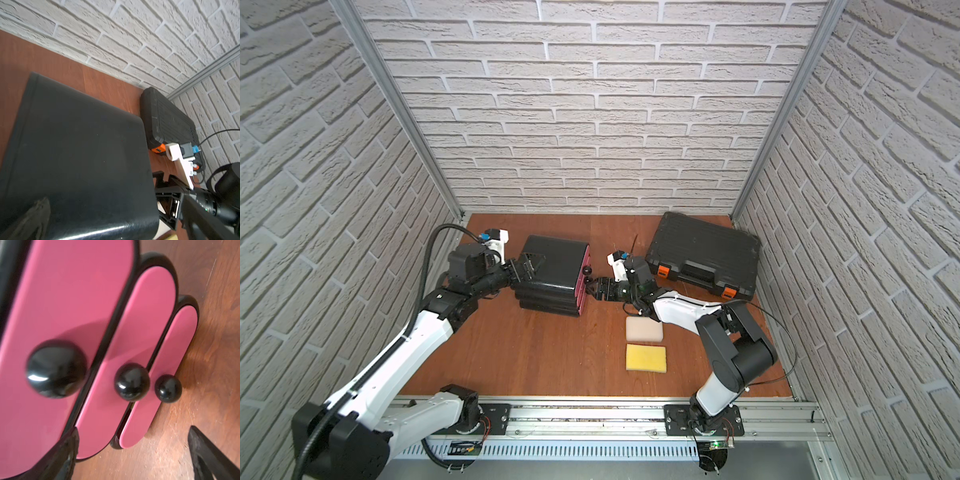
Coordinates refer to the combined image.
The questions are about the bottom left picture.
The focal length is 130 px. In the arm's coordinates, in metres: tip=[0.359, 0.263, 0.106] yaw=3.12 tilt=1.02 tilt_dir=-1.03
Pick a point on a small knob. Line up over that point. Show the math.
Small knob: pixel (168, 388)
Spot straight below the gripper: (185, 424)
Error right in the image ≈ 0.001 m
Error up in the image ≈ 0.035 m
Image right, in the arm's axes = (cos(yaw), sin(yaw)) = (cos(3.12), sin(3.12)) = (-1.000, 0.022)
Image up, in the arm's axes = (-sin(yaw), cos(yaw)) = (-0.022, -1.000)
Move = error right × image right + error up × image up = 0.001 × (-1.000, 0.022) + 0.035 × (-0.022, -1.000) = (-0.002, -0.035) m
New position = tip + move = (0.359, 0.263) + (-0.002, -0.035) = (0.357, 0.228) m
Length of the move = √((-0.002)² + (-0.035)²) = 0.035 m
Lined up to begin with (within 0.02 m)? 0.035 ≥ 0.02, so no
